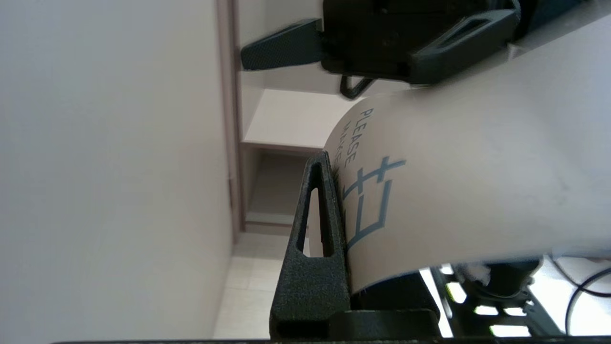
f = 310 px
Looking at this photo, what's the depth of the point at <287, 13>? Answer in meters.
1.20 metres

Looking at this photo, what's the depth of the point at <155, 42>? Answer in meters.
0.42 metres

Looking at this photo, what's the depth of the point at <205, 263>? Answer in meters.
0.75 metres

